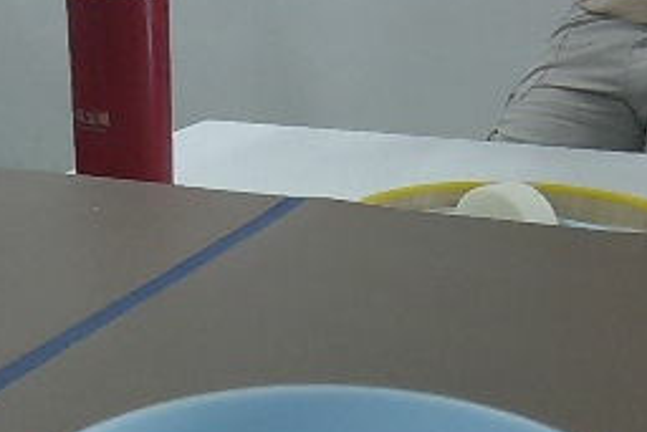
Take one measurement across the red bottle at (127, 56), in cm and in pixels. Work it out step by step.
Real size ≈ 6.3 cm
Opposite edges: (68, 58), (169, 56)
Size in the image = √((169 - 68)² + (58 - 56)²) = 101 px
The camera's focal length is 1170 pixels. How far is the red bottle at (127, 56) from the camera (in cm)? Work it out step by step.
Distance from the camera = focal length · real size / size in the image = 1170 · 6.3 / 101 = 73.0 cm
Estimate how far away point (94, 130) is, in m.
0.742
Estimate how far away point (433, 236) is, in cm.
53.3
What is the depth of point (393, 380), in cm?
38.0
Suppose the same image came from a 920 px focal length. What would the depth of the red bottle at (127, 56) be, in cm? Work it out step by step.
Distance from the camera = focal length · real size / size in the image = 920 · 6.3 / 101 = 57.4 cm
